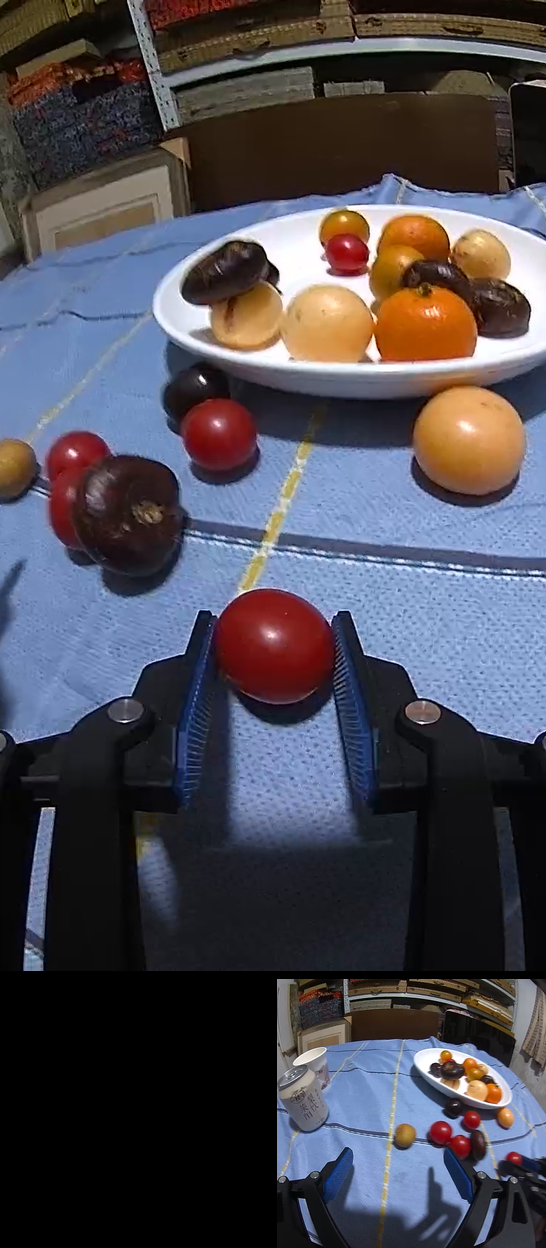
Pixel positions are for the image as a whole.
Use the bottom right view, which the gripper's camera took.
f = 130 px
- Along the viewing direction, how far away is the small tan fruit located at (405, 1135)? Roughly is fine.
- The estimated depth of the small tan fruit located at (405, 1135) from the camera is 15 centimetres.
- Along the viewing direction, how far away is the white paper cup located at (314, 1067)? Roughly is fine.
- The estimated depth of the white paper cup located at (314, 1067) from the camera is 16 centimetres.
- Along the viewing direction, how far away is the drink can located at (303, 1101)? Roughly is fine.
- The estimated depth of the drink can located at (303, 1101) from the camera is 12 centimetres.
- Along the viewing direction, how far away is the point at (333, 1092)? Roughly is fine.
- The estimated depth of the point at (333, 1092) from the camera is 22 centimetres.
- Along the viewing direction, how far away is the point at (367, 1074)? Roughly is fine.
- The estimated depth of the point at (367, 1074) from the camera is 27 centimetres.
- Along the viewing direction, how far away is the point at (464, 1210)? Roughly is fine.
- The estimated depth of the point at (464, 1210) from the camera is 11 centimetres.
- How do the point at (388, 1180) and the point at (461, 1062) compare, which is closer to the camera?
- Weighing the point at (388, 1180) against the point at (461, 1062) for camera distance, the nearer is the point at (388, 1180).
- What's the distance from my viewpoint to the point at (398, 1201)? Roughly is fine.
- In camera coordinates, the point at (398, 1201) has a depth of 11 centimetres.
